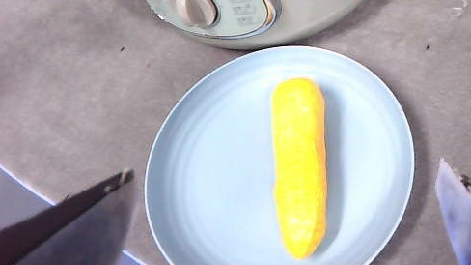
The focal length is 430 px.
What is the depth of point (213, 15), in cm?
33.4
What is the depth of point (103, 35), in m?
0.47
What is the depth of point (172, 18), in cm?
36.1
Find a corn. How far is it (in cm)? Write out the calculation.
Pixel: (297, 101)
Opposite edges: (296, 78), (302, 257)
Apparent span = √((302 − 296)² + (257 − 78)²) = 179 px
True span ≈ 12.8 cm
Distance from the camera = focal length × true span ÷ apparent span = 430 × 12.8 ÷ 179 = 30.7 cm
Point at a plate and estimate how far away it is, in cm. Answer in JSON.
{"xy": [209, 168], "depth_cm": 34.7}
